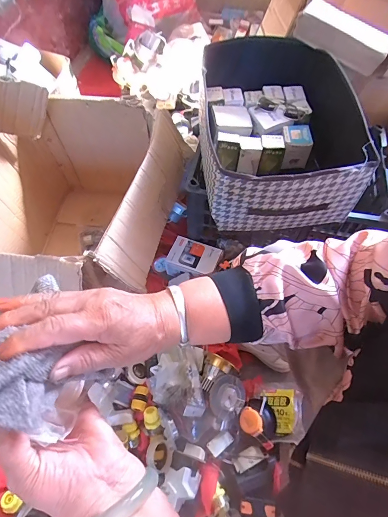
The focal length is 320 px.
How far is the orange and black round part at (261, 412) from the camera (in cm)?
70.3
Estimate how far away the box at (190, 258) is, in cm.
91.2
